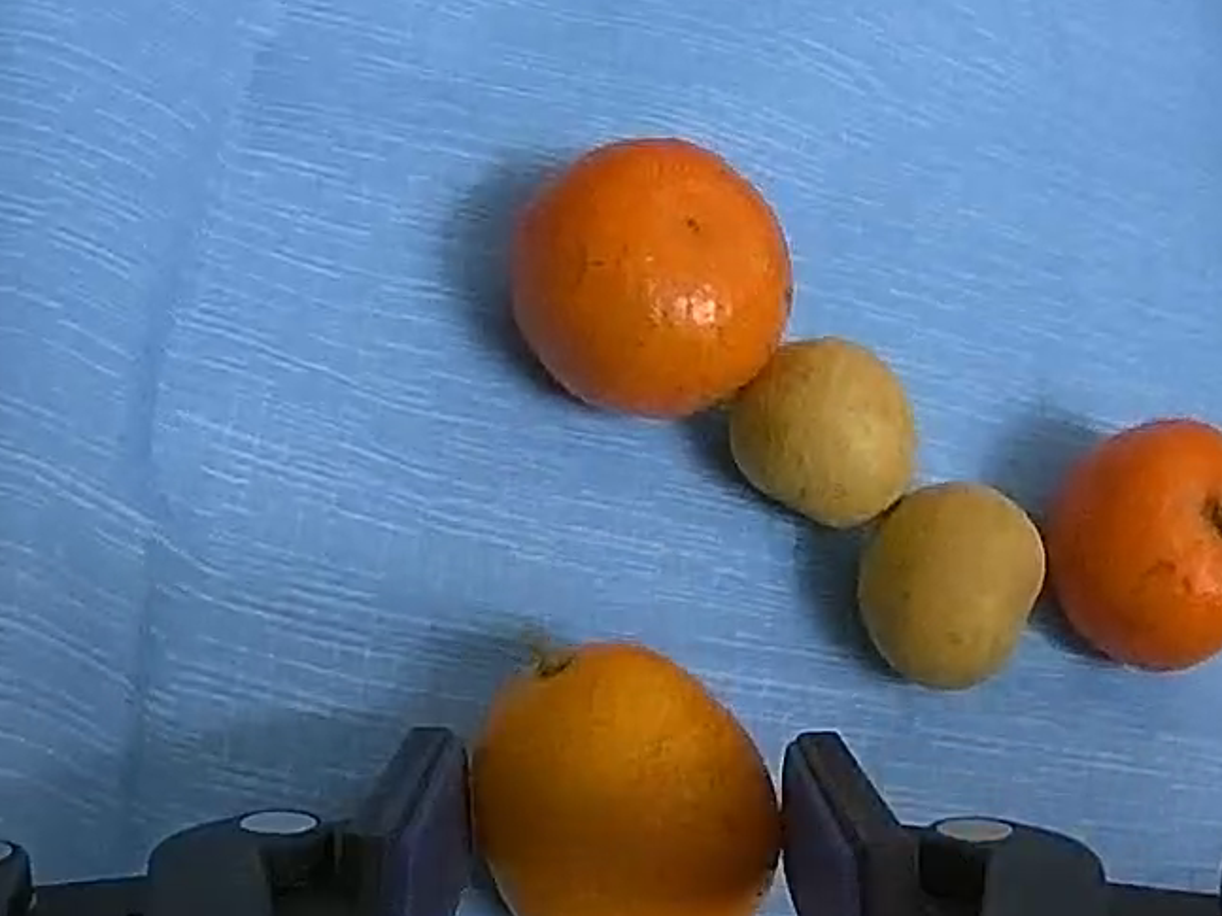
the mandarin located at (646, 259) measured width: 4 centimetres
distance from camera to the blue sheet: 17 centimetres
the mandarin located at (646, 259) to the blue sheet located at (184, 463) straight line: 7 centimetres
